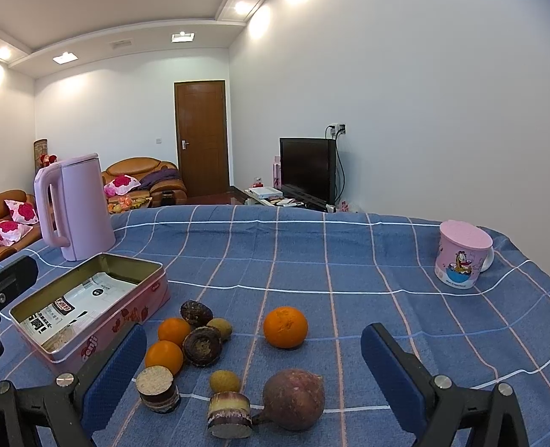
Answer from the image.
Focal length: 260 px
In this image, the depth of the largest @ (x=286, y=327) is roughly 0.24 meters.
In this image, the depth of the pink cartoon cup @ (x=461, y=258) is roughly 0.33 meters.
Of the pair the table @ (x=334, y=254) and the reddish-brown fruit @ (x=294, y=398), the one farther out is the table.
From the lens, the point at (x=170, y=132) is about 3.93 meters away.
A string stretched from the largest @ (x=286, y=327) to the table @ (x=334, y=254) would measure 0.24 meters.
In this image, the depth of the point at (x=206, y=53) is roughly 3.77 meters.
